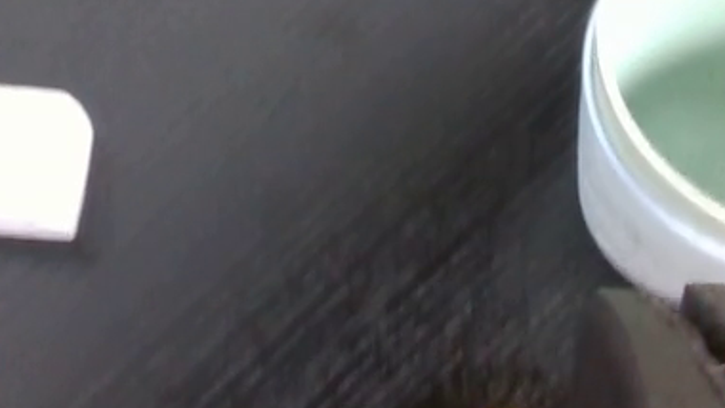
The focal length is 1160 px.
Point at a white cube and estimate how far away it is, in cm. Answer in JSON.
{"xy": [10, 163], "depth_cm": 31.3}
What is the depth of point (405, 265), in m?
0.307
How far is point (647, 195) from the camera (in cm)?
20.9
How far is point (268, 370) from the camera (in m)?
0.303
